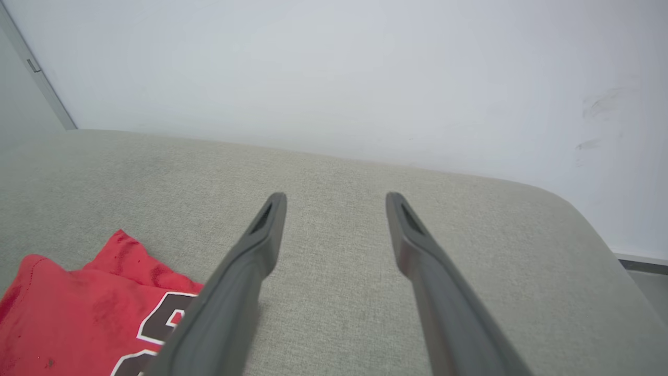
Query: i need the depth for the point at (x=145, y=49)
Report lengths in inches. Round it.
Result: 24 inches
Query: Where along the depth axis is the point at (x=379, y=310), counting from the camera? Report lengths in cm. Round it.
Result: 25 centimetres
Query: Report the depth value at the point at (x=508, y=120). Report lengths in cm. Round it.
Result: 53 centimetres
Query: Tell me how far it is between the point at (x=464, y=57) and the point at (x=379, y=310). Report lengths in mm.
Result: 478 millimetres
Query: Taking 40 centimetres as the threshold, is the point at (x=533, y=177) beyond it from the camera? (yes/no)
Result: yes
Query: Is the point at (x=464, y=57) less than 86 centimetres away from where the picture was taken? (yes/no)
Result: yes
